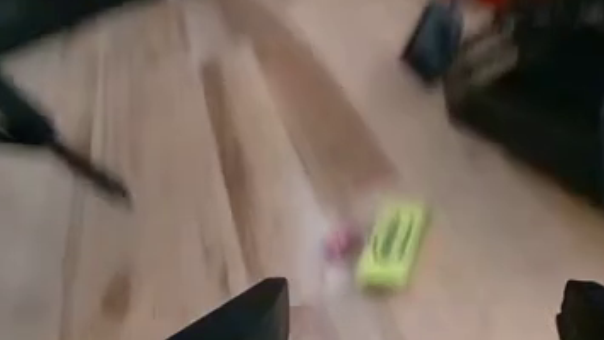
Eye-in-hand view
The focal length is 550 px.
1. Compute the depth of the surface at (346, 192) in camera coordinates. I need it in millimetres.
Roughly 282 mm.
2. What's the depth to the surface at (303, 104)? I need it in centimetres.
Roughly 36.2 cm.
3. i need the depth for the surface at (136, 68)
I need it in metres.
Roughly 0.500 m.
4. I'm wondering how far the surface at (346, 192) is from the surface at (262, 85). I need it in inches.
Roughly 5.8 in.
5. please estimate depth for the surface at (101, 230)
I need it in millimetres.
Roughly 335 mm.
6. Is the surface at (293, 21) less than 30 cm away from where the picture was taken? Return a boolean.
False
